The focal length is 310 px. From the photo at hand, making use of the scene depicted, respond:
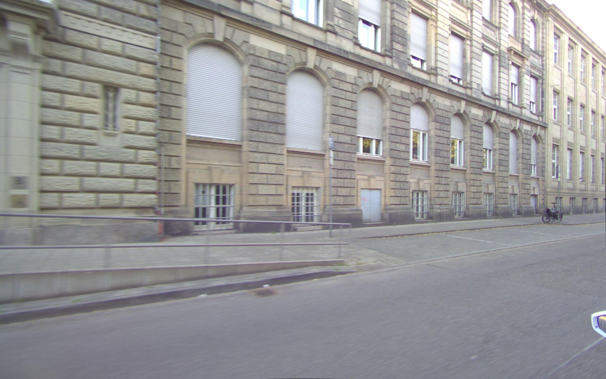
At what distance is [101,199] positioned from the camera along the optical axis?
709 cm

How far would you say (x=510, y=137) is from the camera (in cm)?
2209

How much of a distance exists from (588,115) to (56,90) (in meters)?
43.1

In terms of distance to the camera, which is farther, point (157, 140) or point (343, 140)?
point (343, 140)

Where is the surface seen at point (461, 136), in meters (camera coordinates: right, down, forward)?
(9.26, -3.12, 18.36)

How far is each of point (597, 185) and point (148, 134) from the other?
43.4 m

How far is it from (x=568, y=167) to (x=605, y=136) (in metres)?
11.5

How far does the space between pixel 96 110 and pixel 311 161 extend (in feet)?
23.3

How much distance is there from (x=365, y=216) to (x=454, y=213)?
7363 millimetres

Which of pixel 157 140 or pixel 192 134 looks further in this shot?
pixel 192 134

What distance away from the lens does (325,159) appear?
40.5 feet

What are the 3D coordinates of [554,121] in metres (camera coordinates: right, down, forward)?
(20.82, -5.66, 25.95)

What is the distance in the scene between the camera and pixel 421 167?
16.1 meters

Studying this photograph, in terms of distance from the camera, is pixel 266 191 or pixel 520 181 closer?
pixel 266 191

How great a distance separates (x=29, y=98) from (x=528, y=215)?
26.0m

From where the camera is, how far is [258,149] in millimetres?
10547

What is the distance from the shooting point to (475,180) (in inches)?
736

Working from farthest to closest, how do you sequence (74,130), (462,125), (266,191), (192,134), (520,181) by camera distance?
(520,181) > (462,125) > (266,191) > (192,134) > (74,130)

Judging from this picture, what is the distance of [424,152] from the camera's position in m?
16.5

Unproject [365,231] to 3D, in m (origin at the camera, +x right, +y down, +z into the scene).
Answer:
(2.14, 1.36, 11.09)

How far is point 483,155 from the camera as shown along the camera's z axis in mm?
20205

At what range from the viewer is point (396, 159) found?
571 inches

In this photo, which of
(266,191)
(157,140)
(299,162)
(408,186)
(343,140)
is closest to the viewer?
(157,140)
